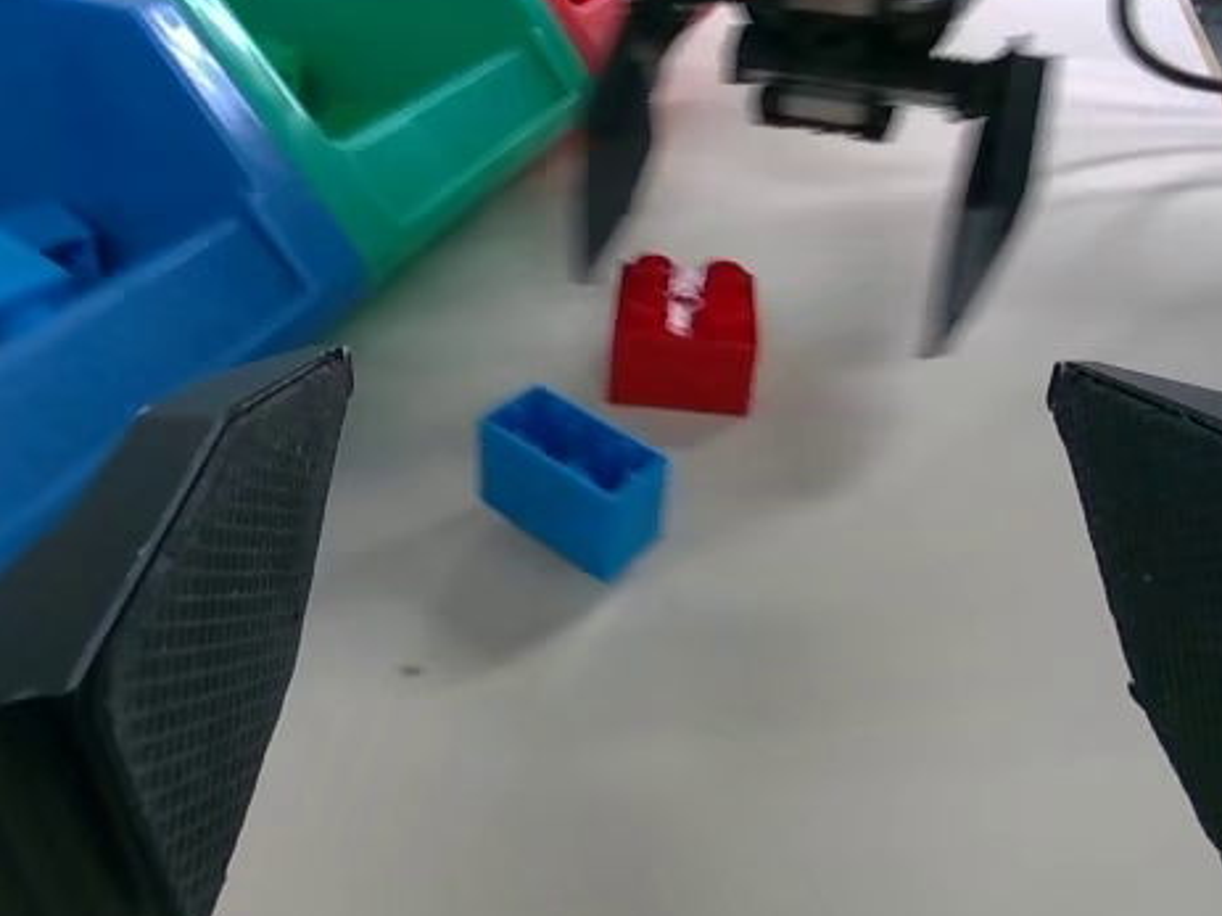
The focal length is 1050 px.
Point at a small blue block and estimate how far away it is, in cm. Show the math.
Pixel: (563, 476)
Opposite edges: (480, 422), (659, 535)
Size in pixels = sqrt((659 - 480)^2 + (535 - 422)^2) = 212 px
True size: about 3.6 cm
Depth = focal length * true size / size in pixels = 1050 * 3.6 / 212 = 17.8 cm
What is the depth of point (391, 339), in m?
0.234
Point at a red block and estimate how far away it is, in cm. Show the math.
Pixel: (687, 326)
Opposite edges: (615, 329), (754, 340)
Size in pixels = sqrt((754 - 615)^2 + (340 - 329)^2) = 139 px
True size: about 2.8 cm
Depth = focal length * true size / size in pixels = 1050 * 2.8 / 139 = 21.2 cm
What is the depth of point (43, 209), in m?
0.205
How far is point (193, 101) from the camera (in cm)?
18.3
